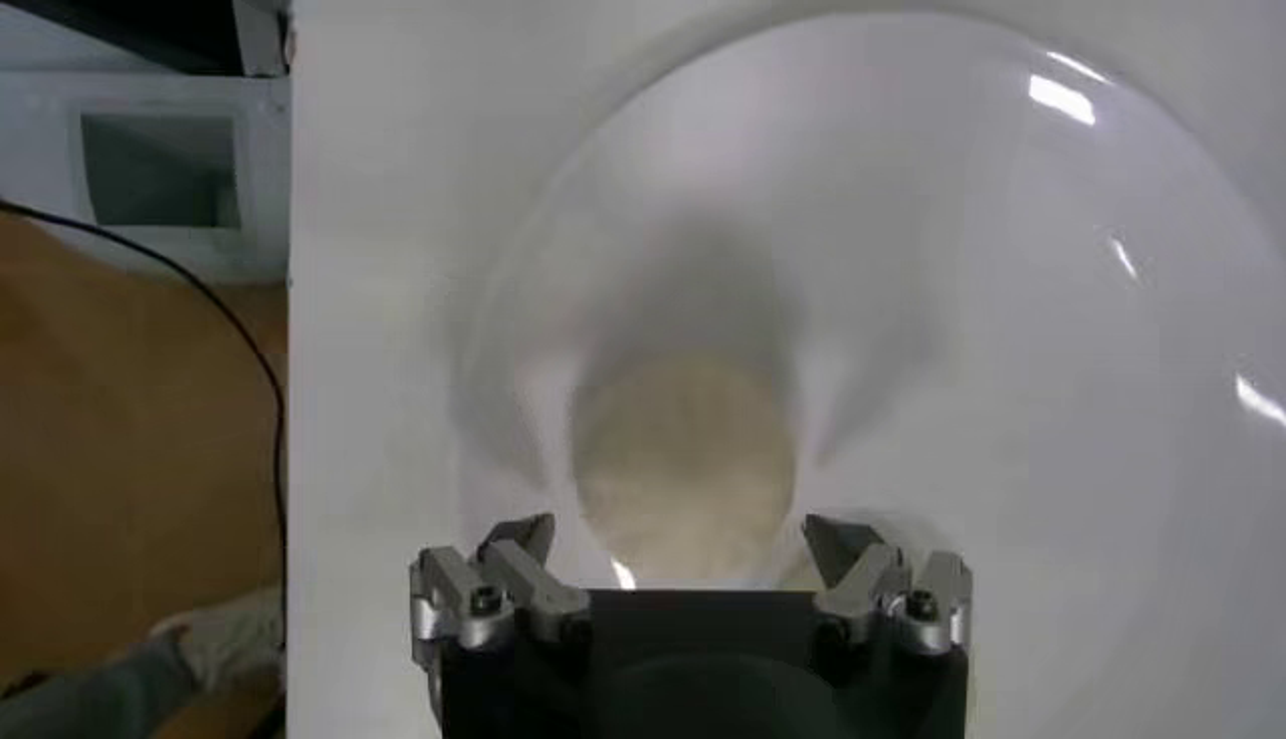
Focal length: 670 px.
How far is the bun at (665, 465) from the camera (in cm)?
25.5
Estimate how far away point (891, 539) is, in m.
0.260
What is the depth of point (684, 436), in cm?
25.0
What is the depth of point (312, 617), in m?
0.255
